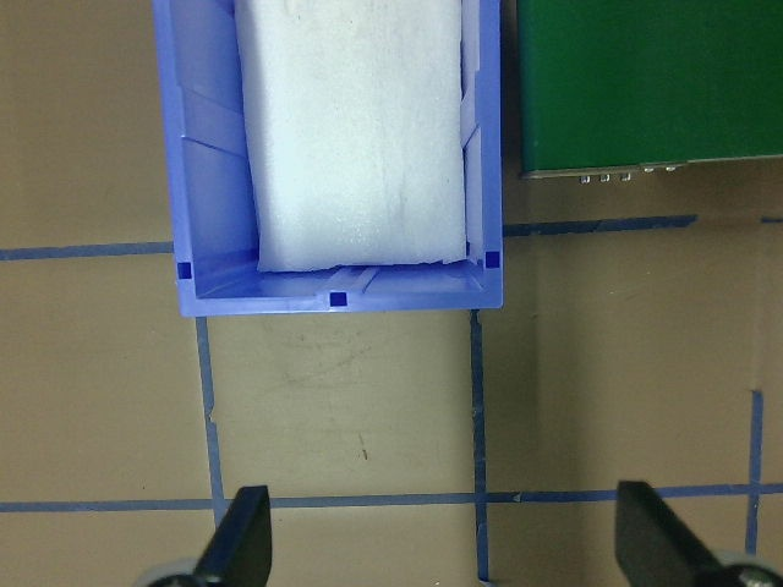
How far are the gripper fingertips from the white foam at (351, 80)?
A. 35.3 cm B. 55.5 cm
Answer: A.
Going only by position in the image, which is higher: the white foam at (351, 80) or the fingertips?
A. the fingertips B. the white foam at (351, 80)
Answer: B.
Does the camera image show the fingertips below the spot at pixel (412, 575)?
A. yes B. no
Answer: B.
